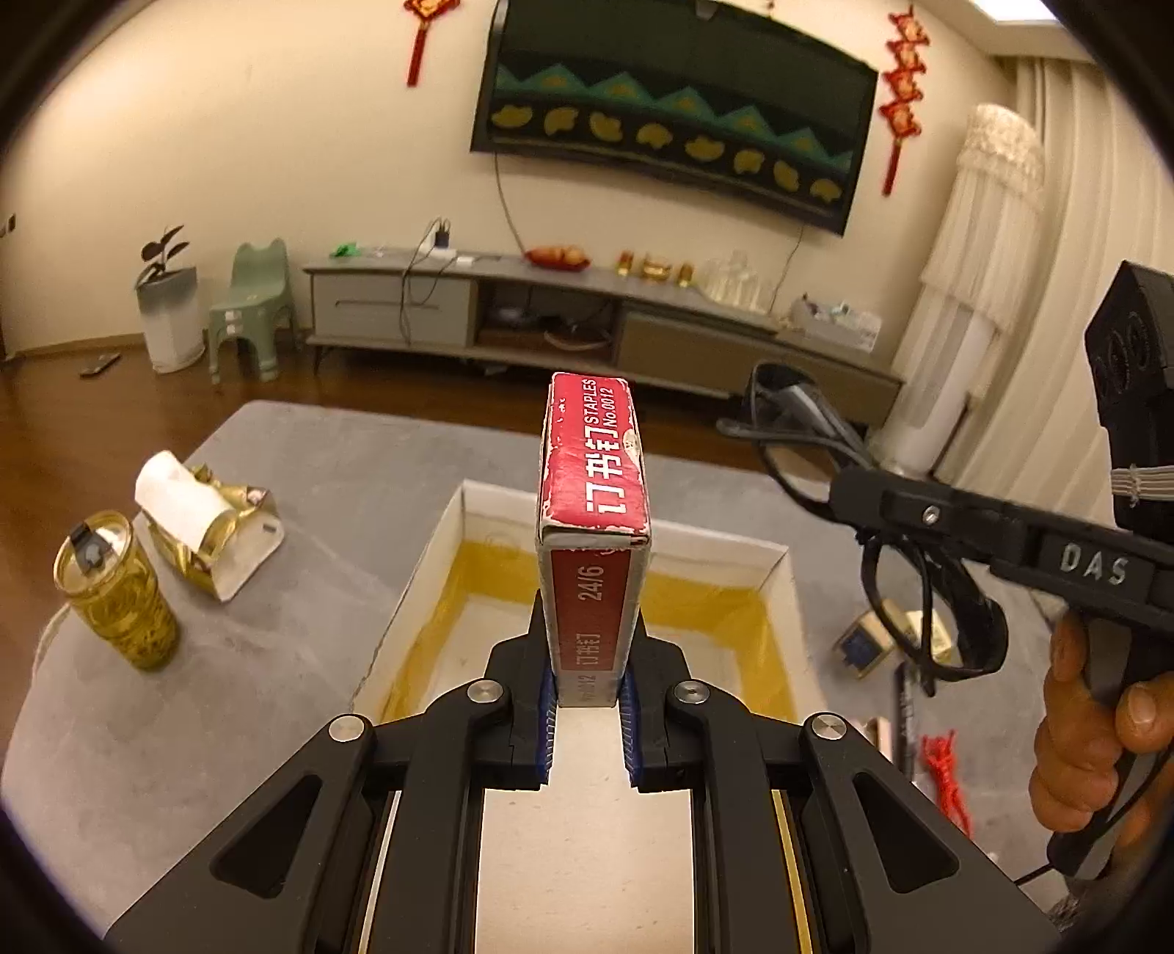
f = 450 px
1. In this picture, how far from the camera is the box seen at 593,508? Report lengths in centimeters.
Estimated at 6.2 cm.
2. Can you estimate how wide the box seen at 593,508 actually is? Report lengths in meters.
0.015 m, roughly.
